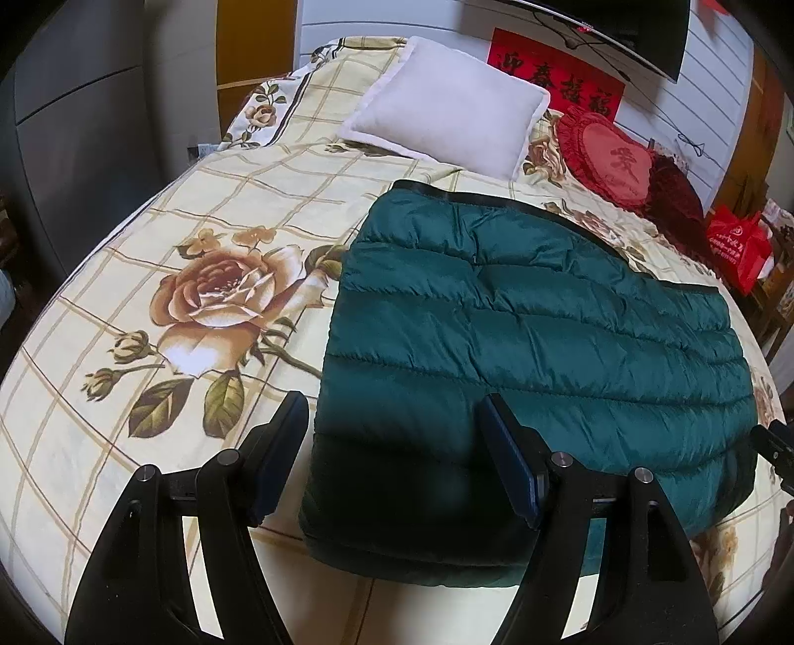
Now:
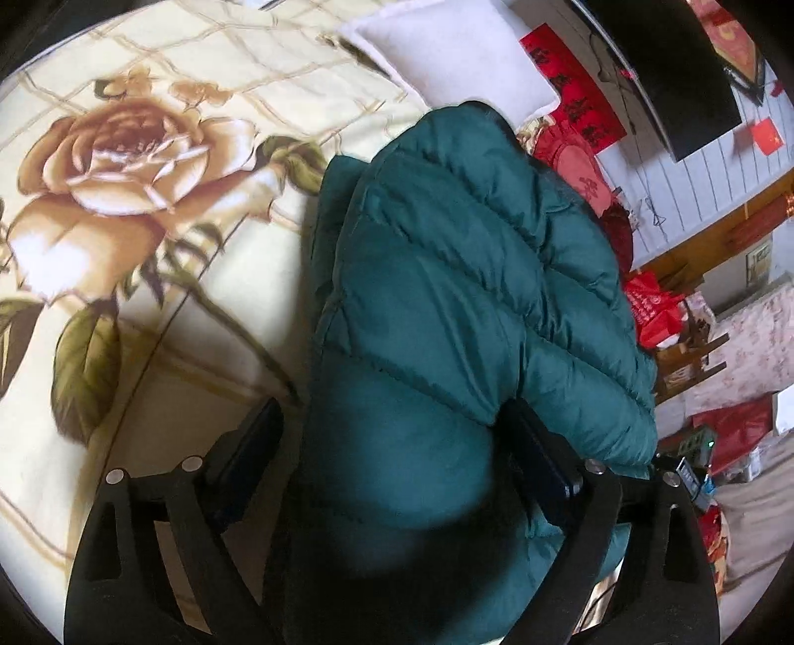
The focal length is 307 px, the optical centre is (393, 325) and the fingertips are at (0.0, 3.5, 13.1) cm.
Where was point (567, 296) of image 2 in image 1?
[502, 278]
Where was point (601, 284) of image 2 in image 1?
[543, 257]
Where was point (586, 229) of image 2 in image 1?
[512, 223]
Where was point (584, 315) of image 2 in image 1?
[524, 285]
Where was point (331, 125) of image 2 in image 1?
[351, 224]
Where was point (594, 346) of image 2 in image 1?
[539, 302]
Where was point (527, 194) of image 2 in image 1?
[448, 225]
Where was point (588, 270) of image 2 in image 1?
[522, 252]
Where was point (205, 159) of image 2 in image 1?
[273, 280]
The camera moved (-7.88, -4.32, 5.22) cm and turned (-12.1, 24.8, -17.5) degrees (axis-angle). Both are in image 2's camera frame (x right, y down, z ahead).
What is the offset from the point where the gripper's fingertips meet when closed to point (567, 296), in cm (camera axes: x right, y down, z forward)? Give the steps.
In image 1: (502, 278)
Lens distortion: too large to triangulate
Estimated depth ≈ 11.8 cm
Right of the camera ≈ 7.6 cm
Down from the camera ≈ -1.2 cm
From the fingertips = (right, down, depth) - fingertips = (7.6, -1.2, 11.8) - (0.0, 3.5, 13.1) = (7.6, -4.7, -1.3) cm
Between the fingers? no
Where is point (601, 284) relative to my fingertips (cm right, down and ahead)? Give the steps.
In image 1: (543, 257)
Lens distortion: too large to triangulate
Estimated depth ≈ 13.1 cm
Right of the camera ≈ 10.8 cm
Down from the camera ≈ -2.1 cm
From the fingertips = (right, down, depth) - fingertips = (10.8, -2.1, 13.1) - (0.0, 3.5, 13.1) = (10.8, -5.6, 0.0) cm
Between the fingers? no
